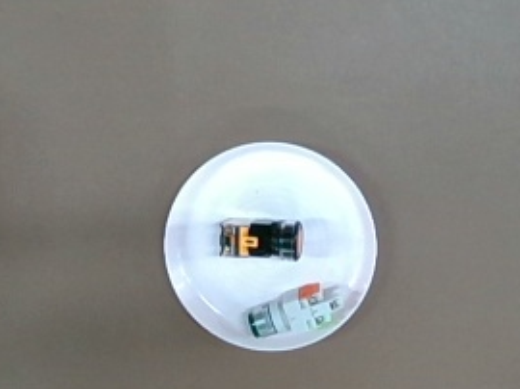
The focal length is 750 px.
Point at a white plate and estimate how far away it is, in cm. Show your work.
Location: (262, 178)
Endpoints: (164, 246), (376, 246)
Apparent size = 376 - 164 = 212 px
Actual size ~ 18.5 cm
Depth = focal length * actual size / apparent size = 750 * 18.5 / 212 = 65.4 cm
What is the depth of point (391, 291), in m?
0.667
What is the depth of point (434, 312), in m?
0.668
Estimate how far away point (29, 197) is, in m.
0.670
